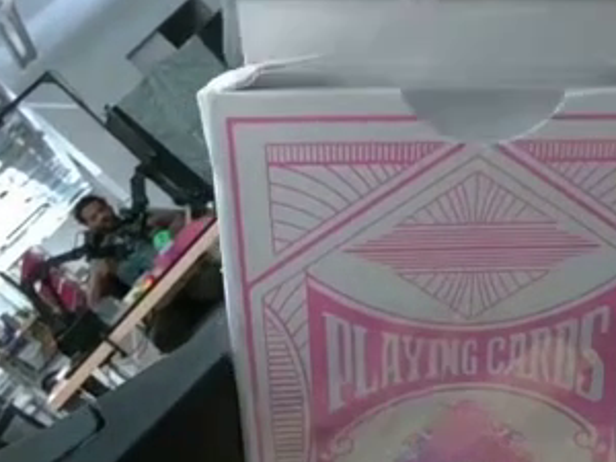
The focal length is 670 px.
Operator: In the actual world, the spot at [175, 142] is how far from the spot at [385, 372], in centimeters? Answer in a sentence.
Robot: The spot at [385, 372] lies at a distance from the spot at [175, 142] of about 422 centimeters.
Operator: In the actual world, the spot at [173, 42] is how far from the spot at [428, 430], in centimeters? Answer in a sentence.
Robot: The spot at [428, 430] lies at a distance from the spot at [173, 42] of about 493 centimeters.
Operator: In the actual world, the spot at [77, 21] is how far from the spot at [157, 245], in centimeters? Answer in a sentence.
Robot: The spot at [157, 245] lies at a distance from the spot at [77, 21] of about 183 centimeters.
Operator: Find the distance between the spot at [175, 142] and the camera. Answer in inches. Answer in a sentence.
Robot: From the lens, the spot at [175, 142] is about 165 inches away.
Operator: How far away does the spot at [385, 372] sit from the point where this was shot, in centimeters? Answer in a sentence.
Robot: The spot at [385, 372] is at a depth of 9 centimeters.
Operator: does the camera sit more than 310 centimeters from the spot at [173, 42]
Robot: Yes.
